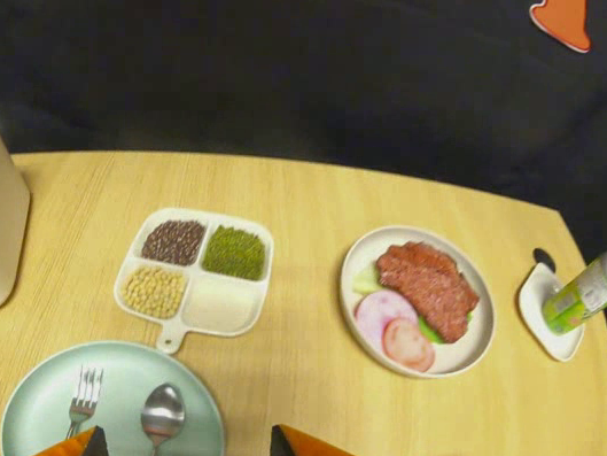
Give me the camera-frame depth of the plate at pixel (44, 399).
24.9 cm
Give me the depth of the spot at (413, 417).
33.1 cm
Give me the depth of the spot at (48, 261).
37.7 cm
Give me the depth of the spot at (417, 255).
45.3 cm
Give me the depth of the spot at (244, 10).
46.3 cm
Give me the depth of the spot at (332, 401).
32.9 cm
